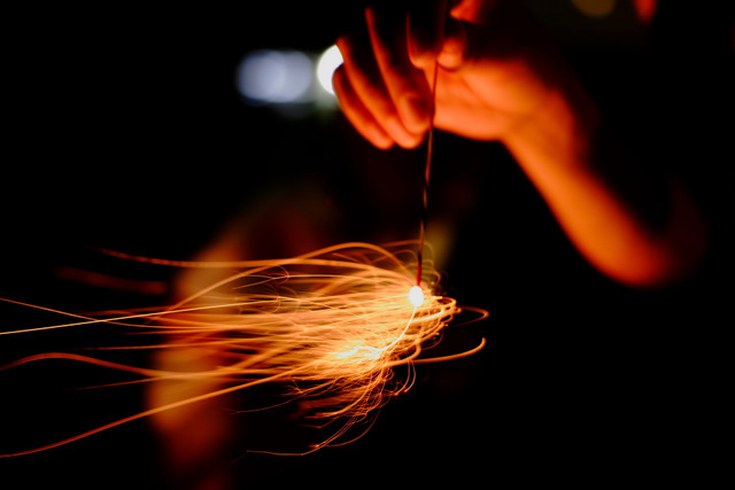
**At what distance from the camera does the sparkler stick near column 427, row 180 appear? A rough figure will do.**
That's 0.25 m.

